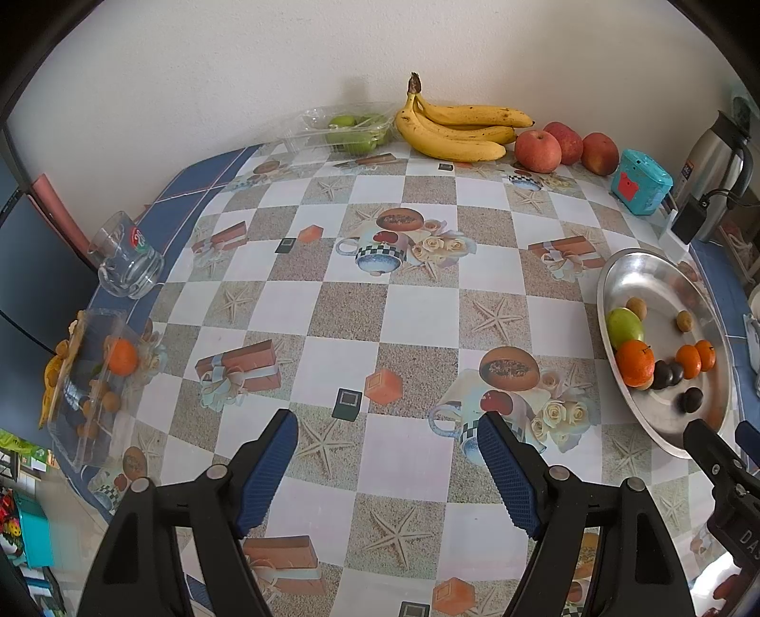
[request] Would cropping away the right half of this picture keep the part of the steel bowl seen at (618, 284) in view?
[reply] No.
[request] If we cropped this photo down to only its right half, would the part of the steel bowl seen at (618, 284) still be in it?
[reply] Yes.
